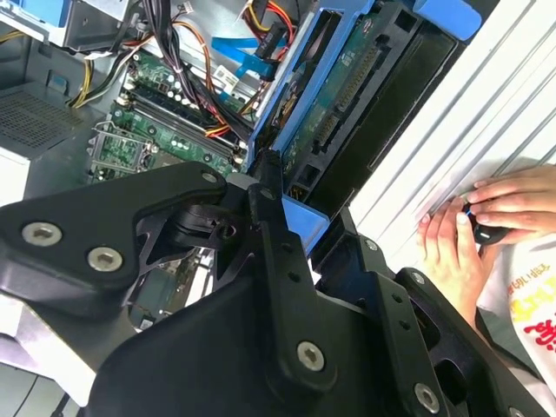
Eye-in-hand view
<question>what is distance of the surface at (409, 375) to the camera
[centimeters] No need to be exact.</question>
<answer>7 cm from the camera.</answer>
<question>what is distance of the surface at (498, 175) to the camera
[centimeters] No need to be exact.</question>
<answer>47 cm from the camera.</answer>
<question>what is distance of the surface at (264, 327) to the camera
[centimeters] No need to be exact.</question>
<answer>7 cm from the camera.</answer>
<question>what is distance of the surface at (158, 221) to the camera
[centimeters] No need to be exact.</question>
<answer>9 cm from the camera.</answer>
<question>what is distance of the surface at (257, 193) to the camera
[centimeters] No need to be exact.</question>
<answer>12 cm from the camera.</answer>
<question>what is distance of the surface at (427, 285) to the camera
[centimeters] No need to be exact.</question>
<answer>12 cm from the camera.</answer>
